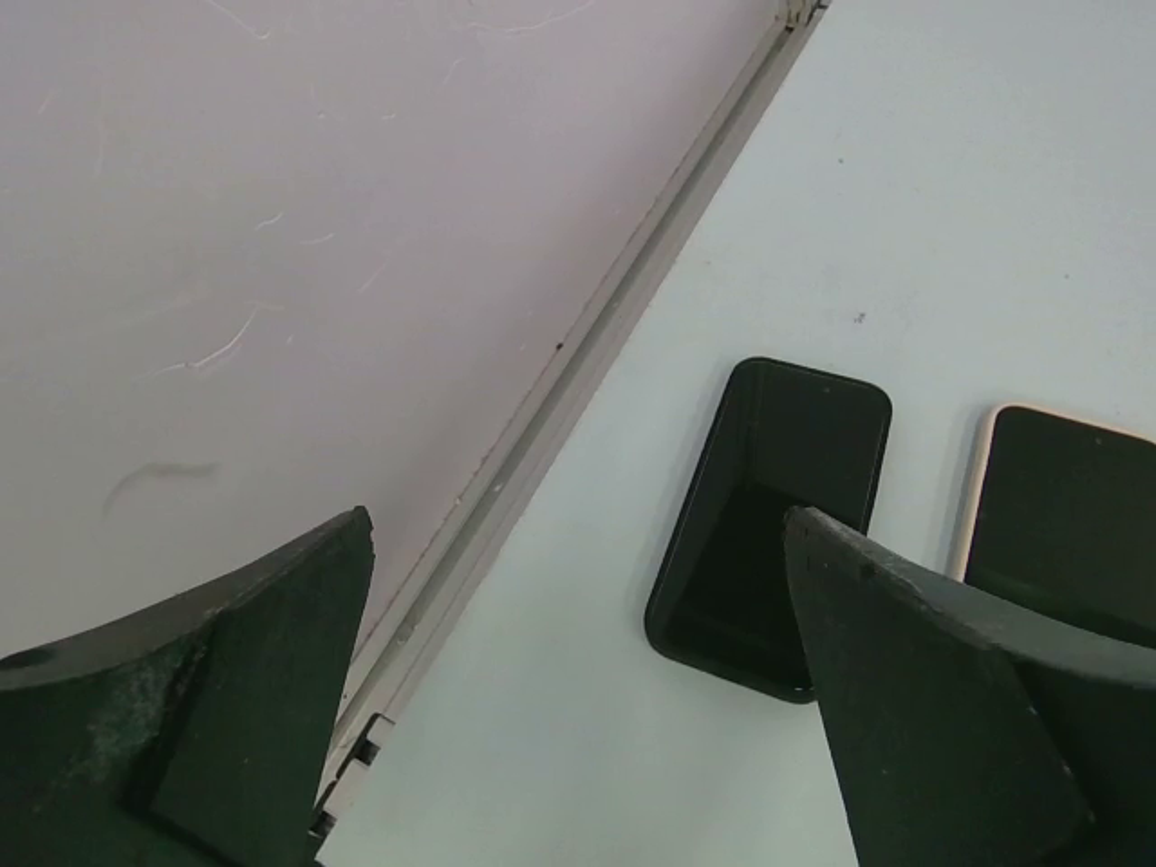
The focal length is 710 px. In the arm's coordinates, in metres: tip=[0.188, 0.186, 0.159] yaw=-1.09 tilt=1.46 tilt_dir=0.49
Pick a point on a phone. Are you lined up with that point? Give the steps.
Phone: at (797, 438)
Where the gripper would land if lowered vertically: (622, 691)
Error right in the picture: about 0.083 m
Error up in the picture: about 0.105 m
Picture right, in the arm's axes = (cos(yaw), sin(yaw)) = (cos(-1.09), sin(-1.09)) = (0.462, -0.887)
Picture up, in the arm's axes = (-sin(yaw), cos(yaw)) = (0.887, 0.462)
Move = error right * picture right + error up * picture up = 0.083 * (0.462, -0.887) + 0.105 * (0.887, 0.462) = (0.131, -0.025) m
Goal = tip + move = (0.188, 0.186) + (0.131, -0.025) = (0.319, 0.161) m
Distance to move = sqrt(0.131^2 + (-0.025)^2) = 0.133 m
Lined up (within 0.02 m)? 0.133 >= 0.02, so no
